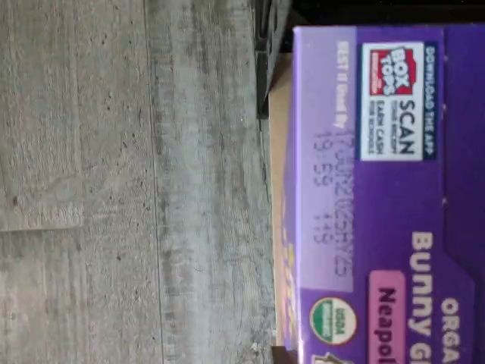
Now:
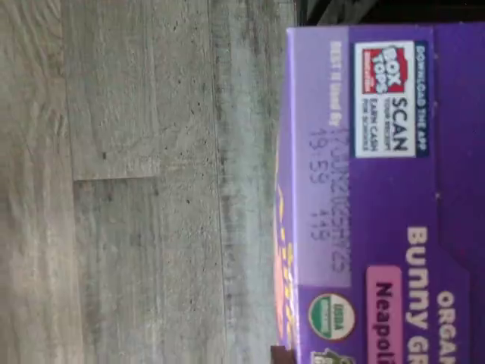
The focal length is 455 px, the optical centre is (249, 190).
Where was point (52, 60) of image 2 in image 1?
out of view
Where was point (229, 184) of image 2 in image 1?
[171, 236]
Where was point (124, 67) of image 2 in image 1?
[40, 90]
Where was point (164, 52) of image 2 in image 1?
[90, 72]
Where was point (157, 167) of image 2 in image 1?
[79, 215]
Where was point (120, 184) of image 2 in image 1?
[33, 237]
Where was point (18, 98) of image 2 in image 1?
out of view
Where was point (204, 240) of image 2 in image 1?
[139, 307]
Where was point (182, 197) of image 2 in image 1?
[111, 253]
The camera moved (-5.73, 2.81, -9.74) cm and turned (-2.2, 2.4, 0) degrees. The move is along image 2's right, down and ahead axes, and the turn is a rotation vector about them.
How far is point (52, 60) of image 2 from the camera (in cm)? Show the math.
Match in image 1: out of view, so can't triangulate
Depth ≈ 44.6 cm
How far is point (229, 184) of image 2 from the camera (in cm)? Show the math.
Match in image 1: (171, 236)
Lens distortion: small
With the camera's turn undone = (171, 236) rotated by (2.2, -2.4, 0) degrees = (152, 219)
Disparity in x = 152 - 229 = -77 px
Pixels from centre = 152 - 249 = -97 px
Depth = (focal length * move right - pixels from centre * move ahead) / disparity = (455 * (-5.73) - (-97) * (-9.74)) / (-77) = (-2607.15 - 944.78) / (-77) = -3551.93 / (-77) = 46.1 cm
